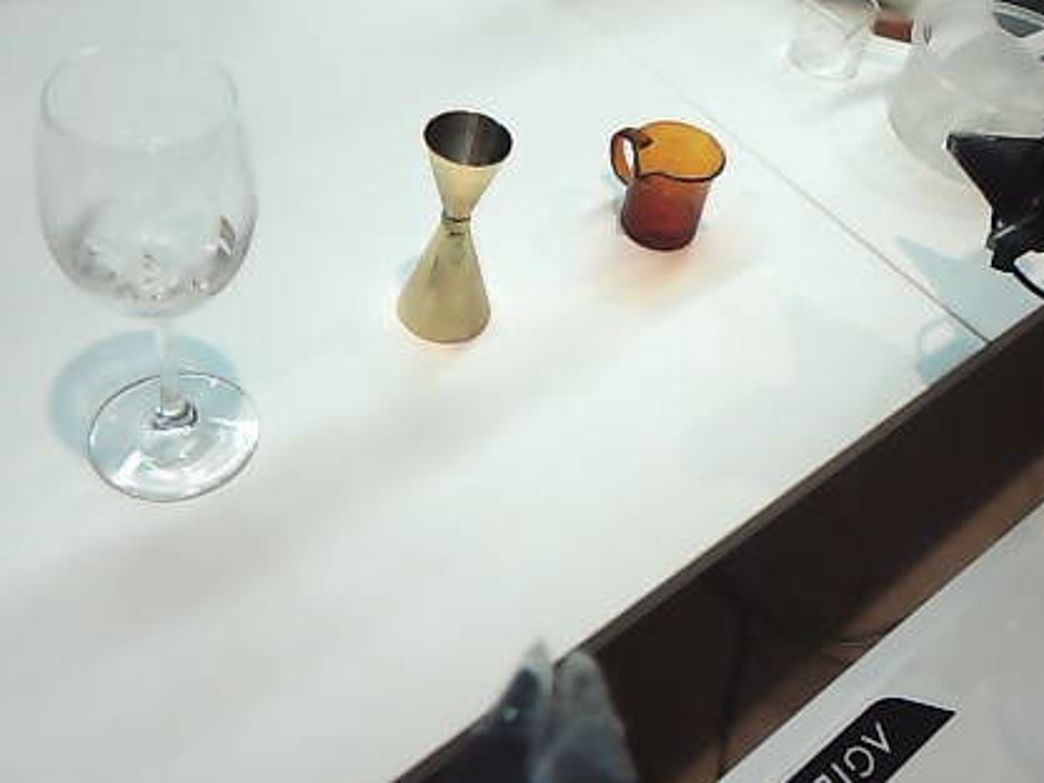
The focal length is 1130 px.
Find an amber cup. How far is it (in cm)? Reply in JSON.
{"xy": [672, 161], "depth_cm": 69.1}
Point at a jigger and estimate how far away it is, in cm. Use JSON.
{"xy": [444, 303], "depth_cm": 61.8}
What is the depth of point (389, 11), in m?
0.841
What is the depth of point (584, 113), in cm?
80.3
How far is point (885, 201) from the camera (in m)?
0.805
